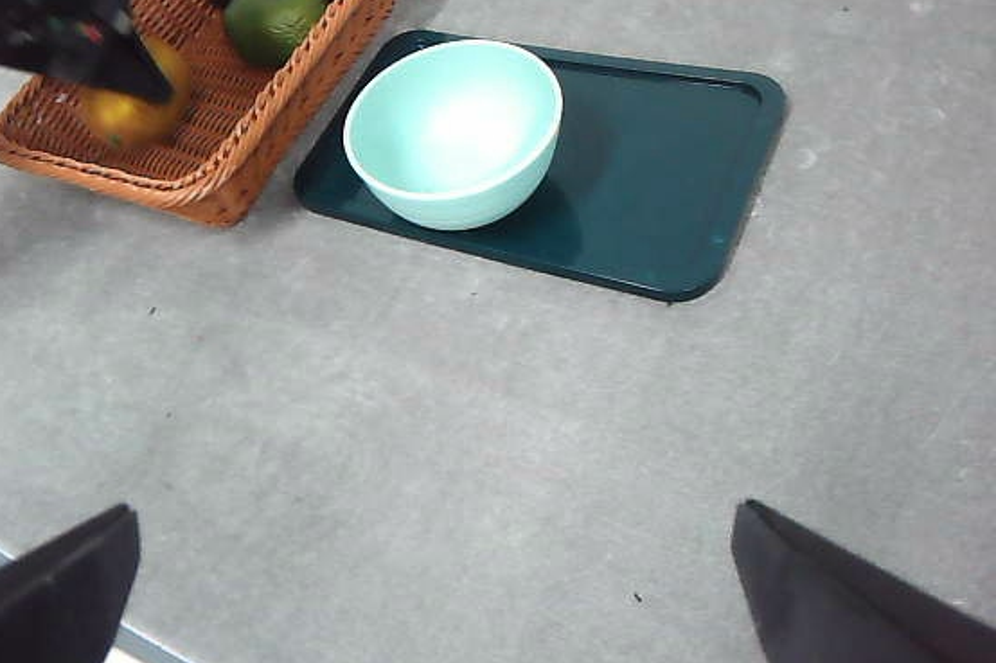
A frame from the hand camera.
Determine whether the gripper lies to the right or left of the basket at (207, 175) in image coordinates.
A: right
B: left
A

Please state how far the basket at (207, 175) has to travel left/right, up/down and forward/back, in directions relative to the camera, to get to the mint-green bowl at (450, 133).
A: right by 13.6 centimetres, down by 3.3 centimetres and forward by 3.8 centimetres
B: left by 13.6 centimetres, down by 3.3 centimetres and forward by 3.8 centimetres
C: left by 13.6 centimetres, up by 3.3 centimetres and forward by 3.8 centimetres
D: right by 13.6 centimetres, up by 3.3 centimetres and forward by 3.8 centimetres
D

